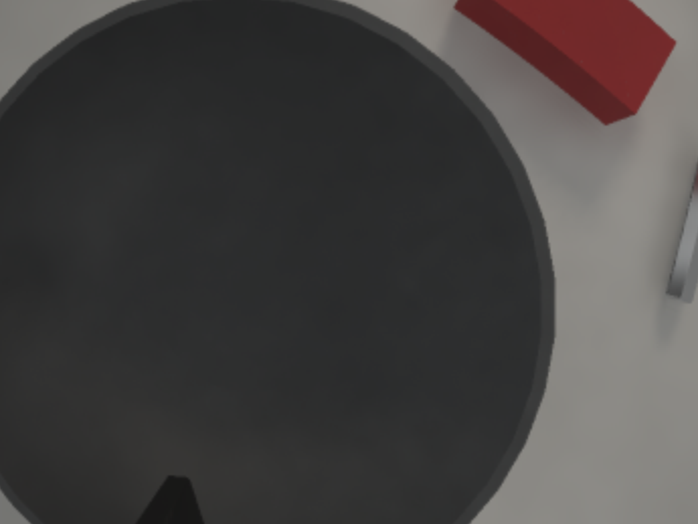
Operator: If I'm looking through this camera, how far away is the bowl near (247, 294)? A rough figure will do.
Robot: I'd say 6 inches.
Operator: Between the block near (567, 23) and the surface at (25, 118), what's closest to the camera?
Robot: The surface at (25, 118).
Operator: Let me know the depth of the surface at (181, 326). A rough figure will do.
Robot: I'd say 6 inches.
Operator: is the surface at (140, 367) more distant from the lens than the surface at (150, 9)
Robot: Yes
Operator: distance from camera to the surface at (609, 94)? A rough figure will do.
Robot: 5 inches, roughly.
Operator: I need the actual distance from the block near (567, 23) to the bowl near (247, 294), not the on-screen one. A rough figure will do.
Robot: Around 4 inches, point to point.
